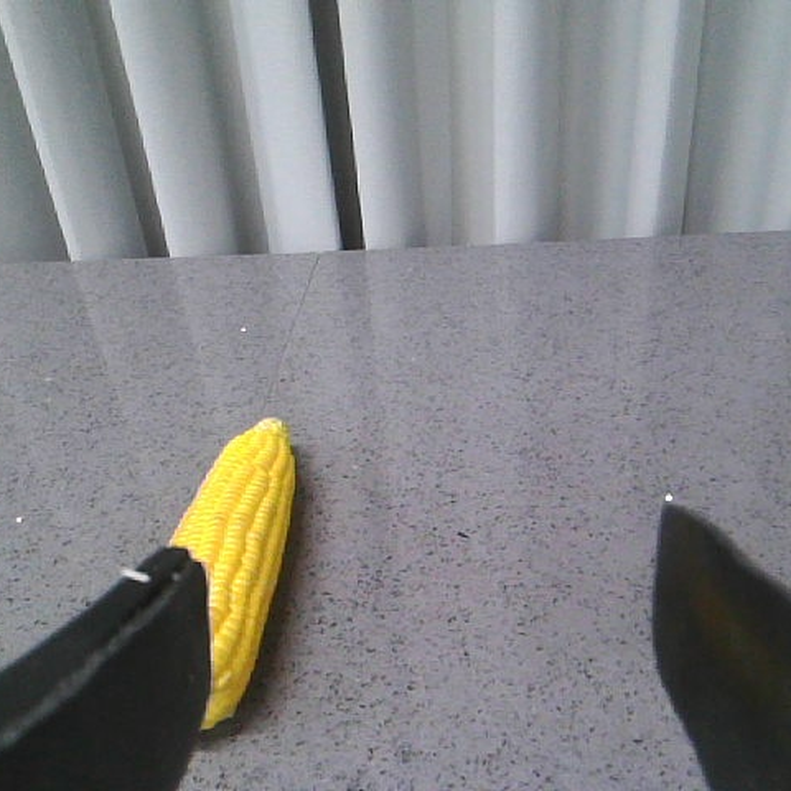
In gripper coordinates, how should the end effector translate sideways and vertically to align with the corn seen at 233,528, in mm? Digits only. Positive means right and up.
-84, -110
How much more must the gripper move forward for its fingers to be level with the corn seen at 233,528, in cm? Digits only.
20.2
